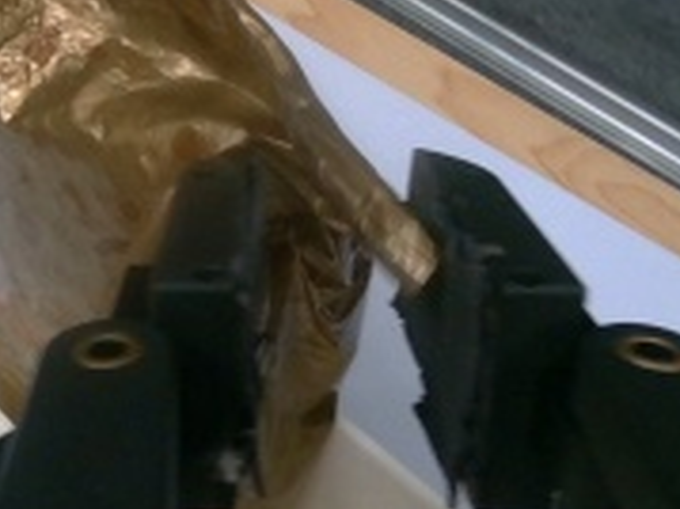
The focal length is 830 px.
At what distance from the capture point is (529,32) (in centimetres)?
125.4

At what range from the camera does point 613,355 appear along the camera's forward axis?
0.238 feet

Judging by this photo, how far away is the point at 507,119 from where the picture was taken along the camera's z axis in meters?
0.35

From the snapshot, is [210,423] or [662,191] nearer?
[210,423]

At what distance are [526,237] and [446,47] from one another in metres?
1.18

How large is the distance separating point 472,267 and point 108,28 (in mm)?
52

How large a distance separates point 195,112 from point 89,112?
0.01 meters

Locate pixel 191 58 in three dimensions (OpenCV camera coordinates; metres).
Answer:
(-0.018, -0.023, 0.096)

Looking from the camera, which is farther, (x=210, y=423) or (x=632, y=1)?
(x=632, y=1)

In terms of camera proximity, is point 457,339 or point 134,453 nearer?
point 134,453

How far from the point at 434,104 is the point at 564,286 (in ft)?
0.89

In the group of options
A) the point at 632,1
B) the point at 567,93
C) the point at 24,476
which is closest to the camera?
the point at 24,476

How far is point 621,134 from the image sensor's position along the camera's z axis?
1.20 meters

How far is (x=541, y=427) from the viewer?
82mm

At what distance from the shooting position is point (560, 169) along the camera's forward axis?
0.34 m

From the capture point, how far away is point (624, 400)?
67 millimetres

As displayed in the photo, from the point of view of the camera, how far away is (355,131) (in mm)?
314

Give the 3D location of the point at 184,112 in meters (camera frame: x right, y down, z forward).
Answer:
(-0.018, -0.017, 0.095)

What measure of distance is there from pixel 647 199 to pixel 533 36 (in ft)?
3.20

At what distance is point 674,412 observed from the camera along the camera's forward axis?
0.07 m

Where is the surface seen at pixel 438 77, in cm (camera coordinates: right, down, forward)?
(4.1, -7.5, 35.2)

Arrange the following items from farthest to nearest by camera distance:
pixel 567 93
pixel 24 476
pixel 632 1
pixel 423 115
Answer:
pixel 632 1 > pixel 567 93 > pixel 423 115 > pixel 24 476

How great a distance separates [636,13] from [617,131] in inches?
9.50
